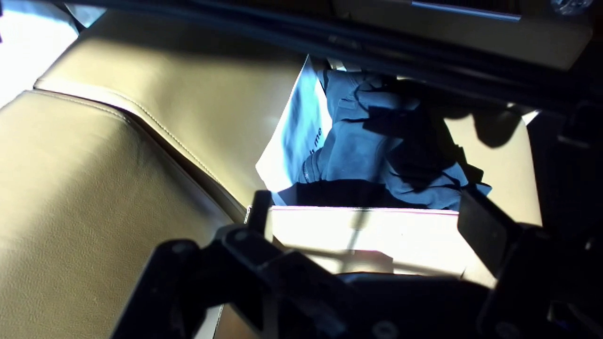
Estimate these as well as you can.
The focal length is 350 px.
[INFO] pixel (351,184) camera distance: 55 cm
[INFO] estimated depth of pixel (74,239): 29 cm
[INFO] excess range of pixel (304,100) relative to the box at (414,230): 13 cm
